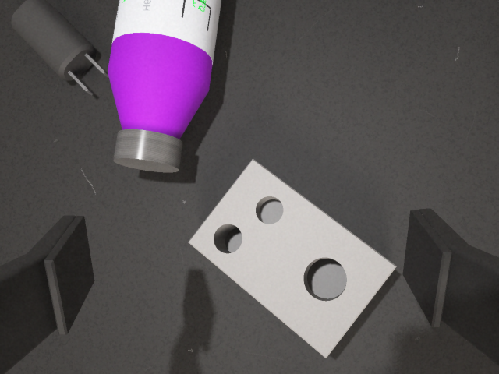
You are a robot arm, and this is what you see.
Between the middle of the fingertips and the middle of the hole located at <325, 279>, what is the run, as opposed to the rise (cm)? 2.2 cm
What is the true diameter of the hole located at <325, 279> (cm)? 1.8 cm
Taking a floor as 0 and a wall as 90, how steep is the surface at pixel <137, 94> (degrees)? 22°
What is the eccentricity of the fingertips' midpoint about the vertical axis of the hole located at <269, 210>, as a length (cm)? 1.9 cm
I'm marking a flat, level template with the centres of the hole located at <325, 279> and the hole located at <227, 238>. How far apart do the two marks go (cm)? 4.5 cm
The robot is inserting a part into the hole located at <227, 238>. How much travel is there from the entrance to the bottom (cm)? 2.1 cm
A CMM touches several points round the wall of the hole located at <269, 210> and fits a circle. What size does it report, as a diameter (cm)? 1.2 cm
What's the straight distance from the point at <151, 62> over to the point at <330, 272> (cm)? 12.0 cm
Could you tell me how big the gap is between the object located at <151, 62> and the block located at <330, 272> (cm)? 2.5 cm
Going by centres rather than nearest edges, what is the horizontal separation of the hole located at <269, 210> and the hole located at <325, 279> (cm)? 3.7 cm
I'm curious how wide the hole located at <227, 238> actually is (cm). 1.3 cm
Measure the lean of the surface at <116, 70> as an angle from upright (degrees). 51°
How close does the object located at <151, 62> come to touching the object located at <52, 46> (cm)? 1.4 cm
